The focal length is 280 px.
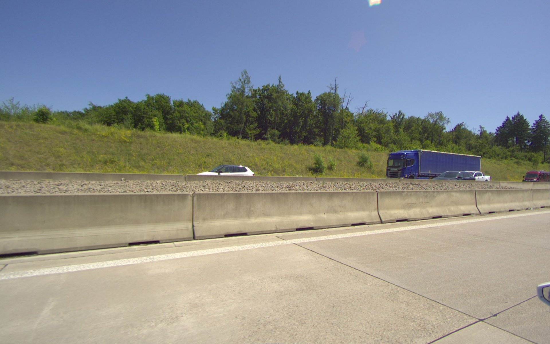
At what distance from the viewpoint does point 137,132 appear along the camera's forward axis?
32831 mm

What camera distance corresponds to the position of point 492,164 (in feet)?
239

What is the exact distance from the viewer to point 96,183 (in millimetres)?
7293

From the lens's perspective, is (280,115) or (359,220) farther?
(280,115)

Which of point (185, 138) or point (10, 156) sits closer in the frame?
point (10, 156)

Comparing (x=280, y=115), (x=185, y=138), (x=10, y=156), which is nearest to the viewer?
(x=10, y=156)

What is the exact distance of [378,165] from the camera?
4803cm

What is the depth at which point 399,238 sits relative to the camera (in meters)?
6.49

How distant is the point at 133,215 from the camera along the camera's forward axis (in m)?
5.85

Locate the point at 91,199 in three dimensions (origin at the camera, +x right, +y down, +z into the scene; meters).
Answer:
(-3.61, 0.48, 5.50)

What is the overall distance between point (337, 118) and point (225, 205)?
223ft

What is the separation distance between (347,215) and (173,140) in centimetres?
2950

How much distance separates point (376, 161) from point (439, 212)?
39.8 m

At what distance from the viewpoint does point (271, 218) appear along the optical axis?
7408 mm

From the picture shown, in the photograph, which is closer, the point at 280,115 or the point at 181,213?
the point at 181,213

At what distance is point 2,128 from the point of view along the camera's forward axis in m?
26.1

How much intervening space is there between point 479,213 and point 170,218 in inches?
448

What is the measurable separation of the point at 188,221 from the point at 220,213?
77 cm

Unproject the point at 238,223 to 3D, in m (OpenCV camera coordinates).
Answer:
(-0.95, 1.18, 6.98)

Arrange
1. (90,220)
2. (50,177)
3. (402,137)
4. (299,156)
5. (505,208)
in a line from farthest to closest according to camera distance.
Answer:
(402,137), (299,156), (505,208), (50,177), (90,220)

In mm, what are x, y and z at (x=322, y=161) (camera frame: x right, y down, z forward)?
(6313, -1677, 38964)

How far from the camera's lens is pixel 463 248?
578 cm

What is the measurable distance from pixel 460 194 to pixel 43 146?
3238cm
